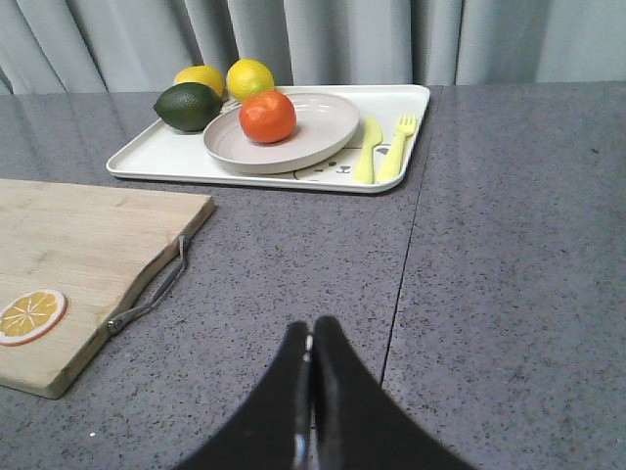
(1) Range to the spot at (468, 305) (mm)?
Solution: Approximately 361 mm.
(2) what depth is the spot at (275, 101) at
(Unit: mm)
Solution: 581 mm, roughly.
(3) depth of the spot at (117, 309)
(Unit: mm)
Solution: Approximately 391 mm.
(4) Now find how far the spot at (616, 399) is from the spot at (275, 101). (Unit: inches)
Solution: Straight line: 17.6 in.
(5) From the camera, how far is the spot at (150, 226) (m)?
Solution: I'd estimate 0.477 m.
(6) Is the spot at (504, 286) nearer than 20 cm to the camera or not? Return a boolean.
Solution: False
